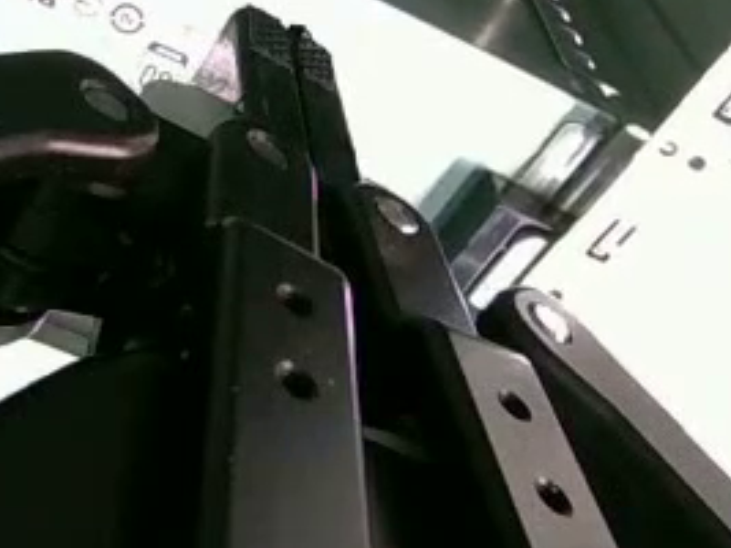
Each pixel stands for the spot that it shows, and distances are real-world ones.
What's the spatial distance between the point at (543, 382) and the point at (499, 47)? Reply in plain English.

Around 11.9 cm.

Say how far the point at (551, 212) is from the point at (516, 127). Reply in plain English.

Around 1.9 cm.

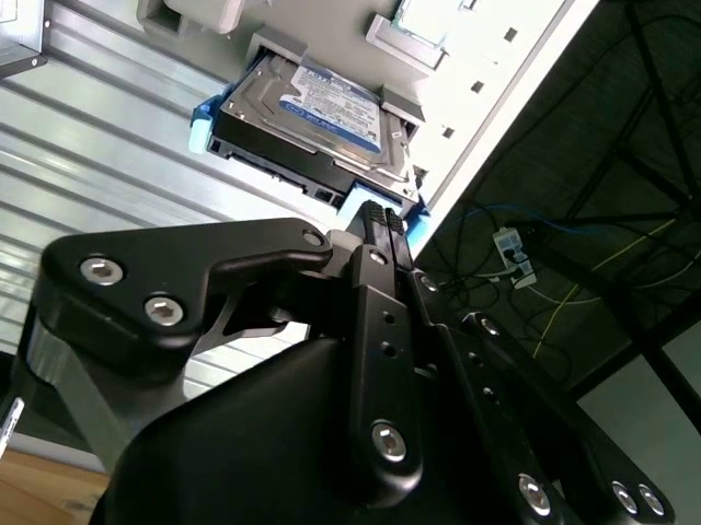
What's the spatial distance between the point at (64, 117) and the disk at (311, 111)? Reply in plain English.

Around 24.6 cm.

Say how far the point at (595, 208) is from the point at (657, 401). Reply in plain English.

Around 76.9 cm.

